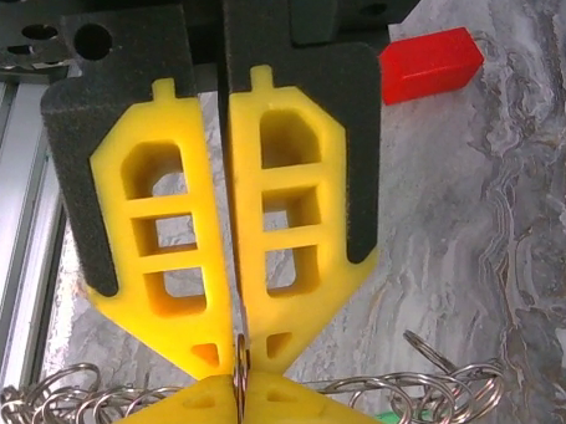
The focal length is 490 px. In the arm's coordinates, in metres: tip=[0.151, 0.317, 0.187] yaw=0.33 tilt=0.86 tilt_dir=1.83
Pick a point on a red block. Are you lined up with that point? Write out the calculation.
Red block: pixel (432, 60)
Spot straight below the gripper: (213, 419)
Offset right in the picture: about 0.136 m
Offset up in the picture: about 0.206 m
Picture right, in the arm's axes = (cos(yaw), sin(yaw)) = (cos(0.33), sin(0.33)) = (0.946, 0.324)
Picture up, in the arm's axes = (-sin(yaw), cos(yaw)) = (-0.324, 0.946)
Move = offset right * picture right + offset up * picture up = 0.136 * (0.946, 0.324) + 0.206 * (-0.324, 0.946) = (0.062, 0.239) m
Target = tip + move = (0.151, 0.317) + (0.062, 0.239) = (0.213, 0.556) m
Distance to move = sqrt(0.062^2 + 0.239^2) = 0.247 m
Lined up (within 0.02 m)? 0.247 >= 0.02, so no
